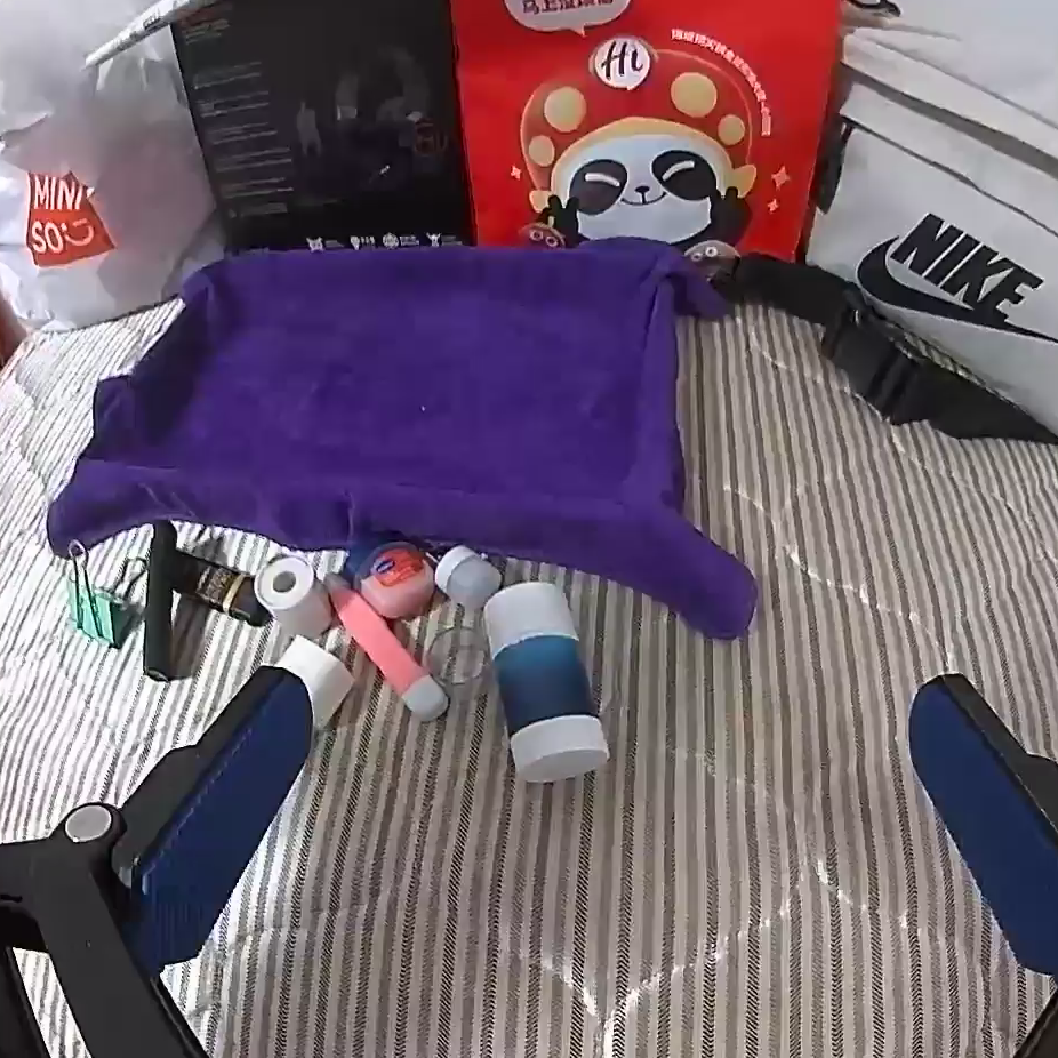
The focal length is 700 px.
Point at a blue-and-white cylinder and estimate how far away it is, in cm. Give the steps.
Position in the image: (547, 679)
Endpoints: (498, 693), (585, 669)
Apparent size = sqrt((585 - 498)**2 + (693 - 669)**2) = 90 px
Physical size ~ 3.5 cm
Distance = focal length * physical size / apparent size = 700 * 3.5 / 90 = 27.2 cm
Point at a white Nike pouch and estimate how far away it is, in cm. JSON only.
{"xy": [1055, 233], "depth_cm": 31.7}
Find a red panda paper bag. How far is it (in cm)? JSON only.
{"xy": [650, 63], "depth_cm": 36.7}
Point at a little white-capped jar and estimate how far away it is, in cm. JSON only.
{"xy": [464, 571], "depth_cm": 30.0}
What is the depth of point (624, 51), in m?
0.364
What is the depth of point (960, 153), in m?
0.340
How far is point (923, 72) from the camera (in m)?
0.331
